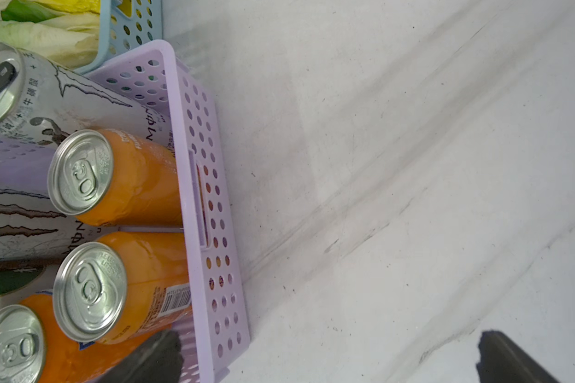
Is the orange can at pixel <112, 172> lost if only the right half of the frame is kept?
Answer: Yes
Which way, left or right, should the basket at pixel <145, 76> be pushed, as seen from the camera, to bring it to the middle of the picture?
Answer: Right
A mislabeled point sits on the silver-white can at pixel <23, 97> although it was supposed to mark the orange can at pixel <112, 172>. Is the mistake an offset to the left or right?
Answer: Left
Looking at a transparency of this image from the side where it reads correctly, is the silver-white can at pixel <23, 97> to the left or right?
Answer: Left
